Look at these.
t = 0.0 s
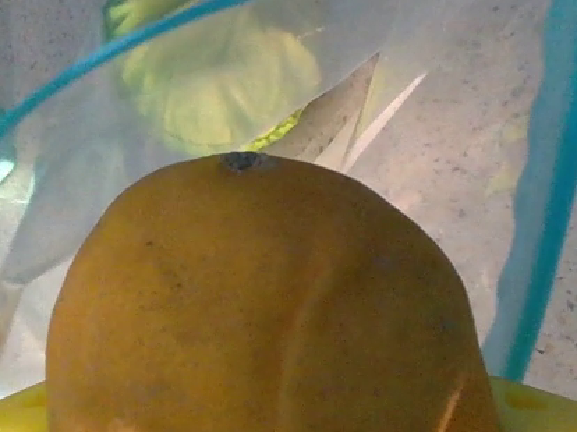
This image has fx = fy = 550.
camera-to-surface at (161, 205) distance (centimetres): 7
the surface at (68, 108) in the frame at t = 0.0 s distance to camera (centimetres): 37
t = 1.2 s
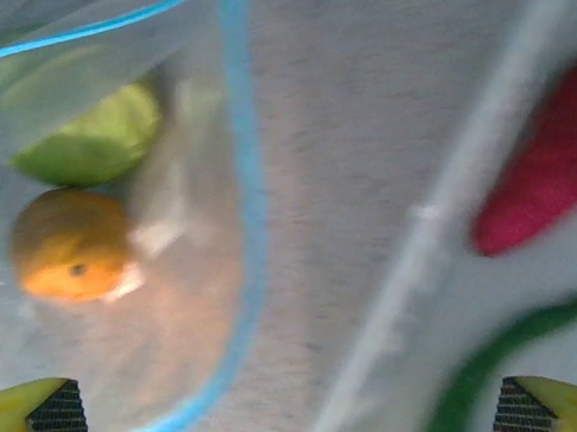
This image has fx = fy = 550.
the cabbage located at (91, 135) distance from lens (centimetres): 30
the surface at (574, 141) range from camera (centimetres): 23
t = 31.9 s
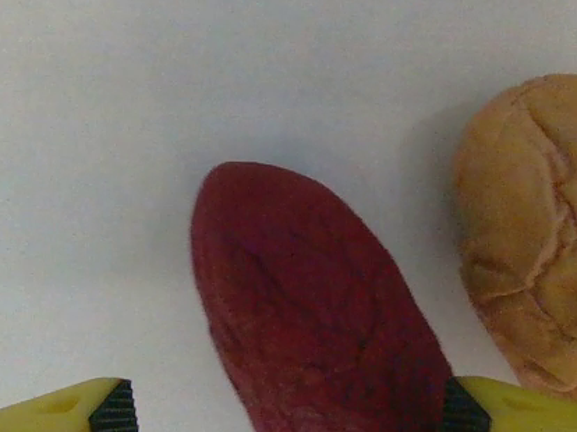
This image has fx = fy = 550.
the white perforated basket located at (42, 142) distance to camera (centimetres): 12
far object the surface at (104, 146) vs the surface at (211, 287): surface at (104, 146)
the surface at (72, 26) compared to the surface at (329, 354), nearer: surface at (329, 354)
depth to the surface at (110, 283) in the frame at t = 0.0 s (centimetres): 6
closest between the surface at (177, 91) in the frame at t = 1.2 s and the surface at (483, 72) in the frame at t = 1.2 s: surface at (483, 72) in the frame at t = 1.2 s
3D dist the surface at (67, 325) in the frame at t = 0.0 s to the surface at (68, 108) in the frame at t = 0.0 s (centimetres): 34
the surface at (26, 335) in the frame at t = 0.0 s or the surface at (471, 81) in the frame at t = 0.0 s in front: surface at (471, 81) in the frame at t = 0.0 s
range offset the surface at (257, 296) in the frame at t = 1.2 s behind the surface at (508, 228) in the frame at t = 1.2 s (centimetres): 6
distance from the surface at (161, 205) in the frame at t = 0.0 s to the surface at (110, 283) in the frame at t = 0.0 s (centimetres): 1
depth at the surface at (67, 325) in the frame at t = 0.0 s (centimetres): 6
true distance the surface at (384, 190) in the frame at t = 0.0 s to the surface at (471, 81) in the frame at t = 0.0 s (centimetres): 6
